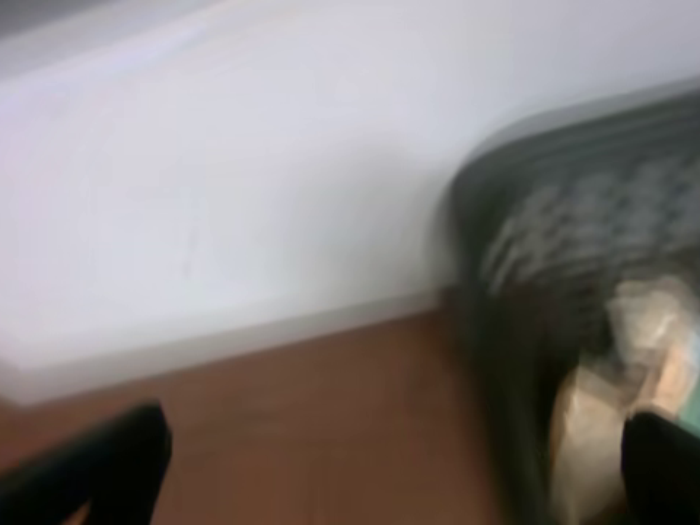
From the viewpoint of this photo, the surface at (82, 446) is 7.6 centimeters away.
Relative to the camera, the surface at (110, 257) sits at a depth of 48.0 centimeters.
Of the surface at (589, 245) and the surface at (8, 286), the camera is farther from the surface at (8, 286).
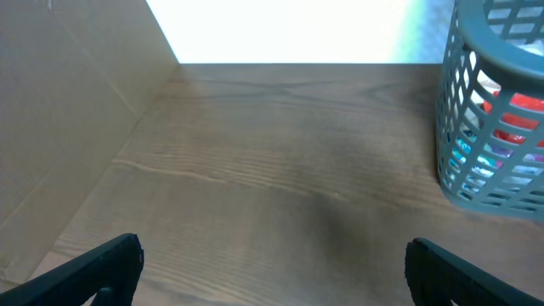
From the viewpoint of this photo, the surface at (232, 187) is 50.5 centimeters away.
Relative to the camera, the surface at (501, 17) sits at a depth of 40.1 centimeters.
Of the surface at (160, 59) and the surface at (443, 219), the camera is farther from the surface at (160, 59).
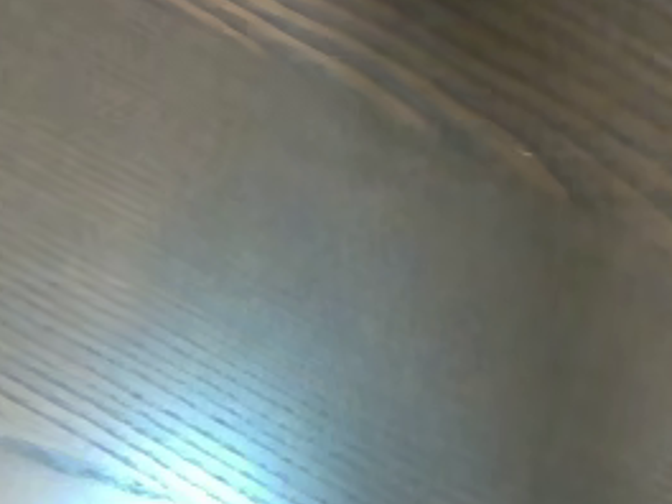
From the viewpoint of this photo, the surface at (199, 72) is 34.5 centimeters away.
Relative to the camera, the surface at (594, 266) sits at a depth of 34.5 centimeters.
